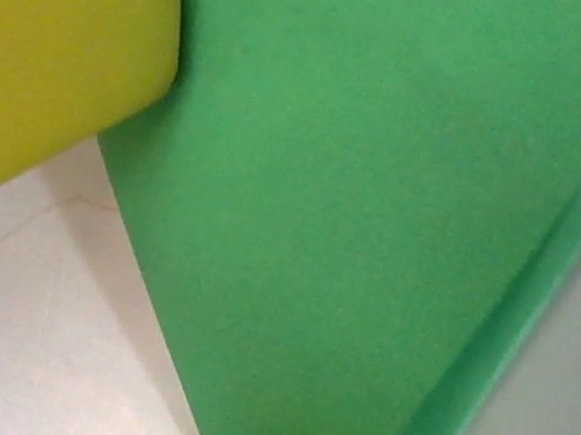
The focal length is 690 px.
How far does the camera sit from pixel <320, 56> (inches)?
Pixel <320, 56> sits about 2.9 inches away.
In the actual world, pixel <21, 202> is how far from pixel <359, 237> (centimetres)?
5.9 centimetres
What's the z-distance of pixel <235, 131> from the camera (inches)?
Its depth is about 3.2 inches.
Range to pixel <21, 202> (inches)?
It's about 4.2 inches away.
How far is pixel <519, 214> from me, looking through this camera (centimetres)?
Its depth is about 6.7 centimetres.
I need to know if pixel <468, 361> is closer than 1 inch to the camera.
Nope.
